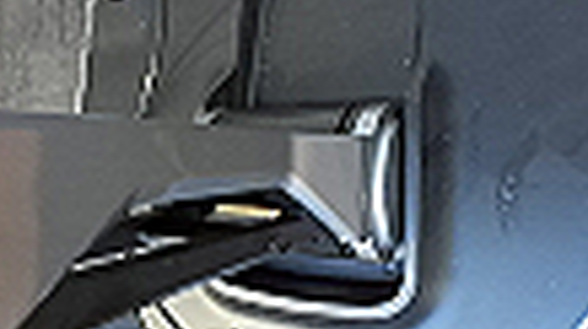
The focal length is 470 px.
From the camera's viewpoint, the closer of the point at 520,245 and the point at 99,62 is the point at 520,245.
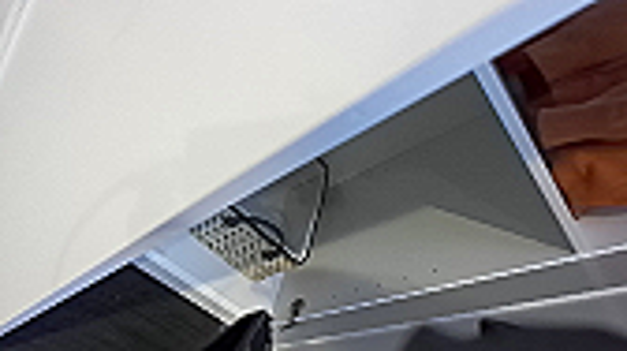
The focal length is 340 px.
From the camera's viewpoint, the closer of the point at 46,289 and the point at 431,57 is the point at 431,57.
